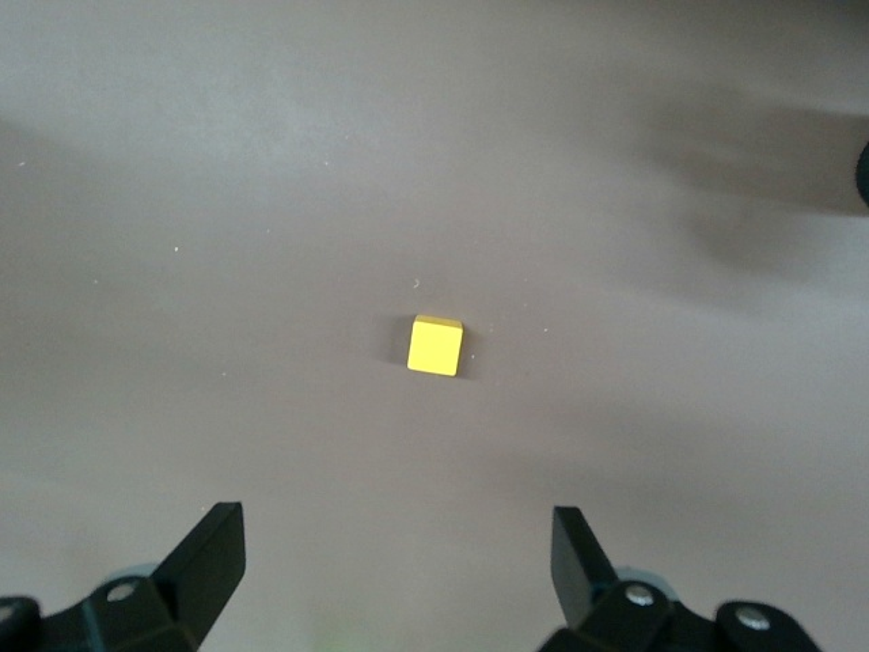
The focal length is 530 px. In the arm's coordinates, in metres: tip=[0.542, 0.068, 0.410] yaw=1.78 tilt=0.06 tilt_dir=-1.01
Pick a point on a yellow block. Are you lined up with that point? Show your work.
Yellow block: at (436, 338)
Spot straight below the gripper: (445, 335)
Gap right in the picture ≈ -0.010 m
Gap up in the picture ≈ -0.004 m
Picture right, in the arm's axes = (cos(yaw), sin(yaw)) = (cos(1.78), sin(1.78)) = (-0.208, 0.978)
Picture up, in the arm's axes = (-sin(yaw), cos(yaw)) = (-0.978, -0.208)
Move = gap right · picture right + gap up · picture up = -0.010 · (-0.208, 0.978) + (-0.004) · (-0.978, -0.208) = (0.006, -0.009) m
New position = tip + move = (0.542, 0.068) + (0.006, -0.009) = (0.548, 0.059) m
Length of the move = √(0.006² + (-0.009)²) = 0.011 m
Lined up (within 0.02 m)? 0.011 < 0.02, so yes
